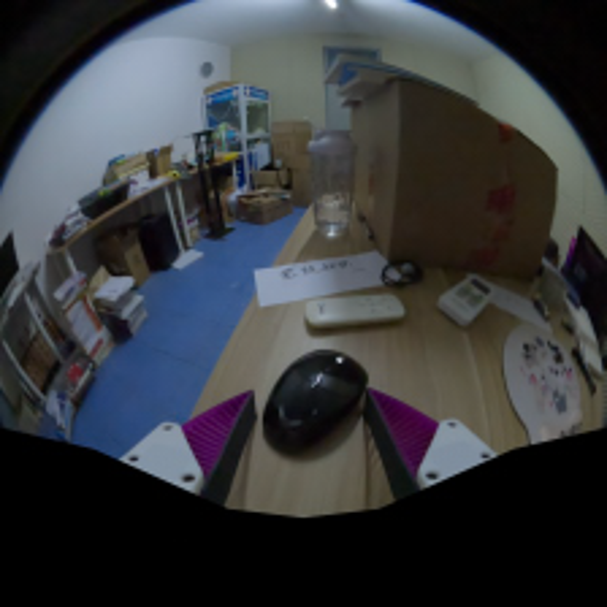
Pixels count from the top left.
Tell me whether the spot at pixel x=139, y=364 is closer to the camera than the spot at pixel x=158, y=299.
[a] Yes [b] No
Answer:
a
The spot at pixel x=261, y=399: more than 13 cm from the lens or not?
[a] Yes [b] No
Answer:
a
The spot at pixel x=180, y=391 is how far from the camera?
[a] 49.9 cm [b] 96.2 cm [c] 25.9 cm
Answer:
b
Depth of the spot at pixel x=275, y=101 from the viewer?
[a] 424.8 cm [b] 269.4 cm
Answer:
b
